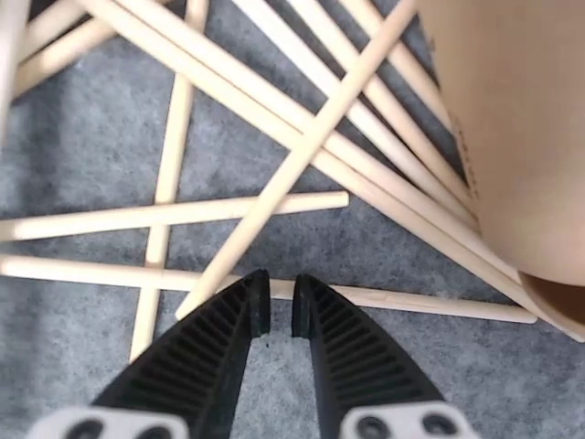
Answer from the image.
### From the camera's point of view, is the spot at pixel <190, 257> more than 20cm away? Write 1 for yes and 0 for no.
0

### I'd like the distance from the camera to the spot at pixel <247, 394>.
13.5cm.

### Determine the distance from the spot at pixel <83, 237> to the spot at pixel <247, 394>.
7.1cm.

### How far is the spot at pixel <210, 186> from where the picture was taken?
12.1cm.

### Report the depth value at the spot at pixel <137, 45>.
10.7cm.

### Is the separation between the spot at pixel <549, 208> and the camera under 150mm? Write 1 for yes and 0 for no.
1

